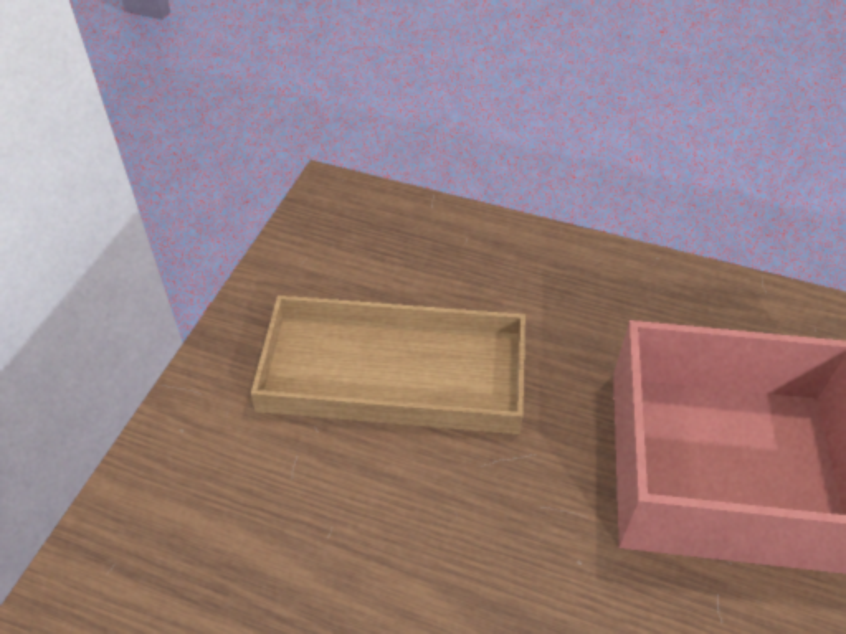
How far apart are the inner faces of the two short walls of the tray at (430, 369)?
roughly 9.4 inches
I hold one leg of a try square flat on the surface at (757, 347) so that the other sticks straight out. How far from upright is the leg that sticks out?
roughly 89°
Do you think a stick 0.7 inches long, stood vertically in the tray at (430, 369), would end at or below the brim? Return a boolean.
true
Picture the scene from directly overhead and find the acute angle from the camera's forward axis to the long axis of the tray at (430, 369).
roughly 85°
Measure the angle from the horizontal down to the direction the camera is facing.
roughly 50°
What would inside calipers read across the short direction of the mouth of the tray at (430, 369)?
roughly 4.4 inches
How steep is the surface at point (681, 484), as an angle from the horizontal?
roughly 0°
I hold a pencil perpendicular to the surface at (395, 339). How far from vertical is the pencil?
roughly 0°
